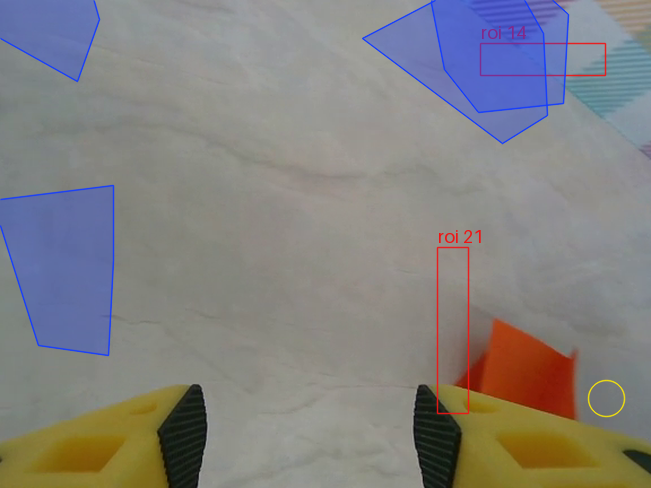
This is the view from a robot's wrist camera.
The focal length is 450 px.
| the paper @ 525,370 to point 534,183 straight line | 22.4 centimeters |
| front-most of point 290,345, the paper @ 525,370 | point 290,345 |
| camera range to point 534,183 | 46.1 centimeters |
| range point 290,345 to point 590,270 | 35.6 centimeters |
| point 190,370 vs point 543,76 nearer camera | point 190,370 |
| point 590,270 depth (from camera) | 46.1 centimeters |
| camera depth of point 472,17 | 52.0 centimeters |
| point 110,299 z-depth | 21.3 centimeters |
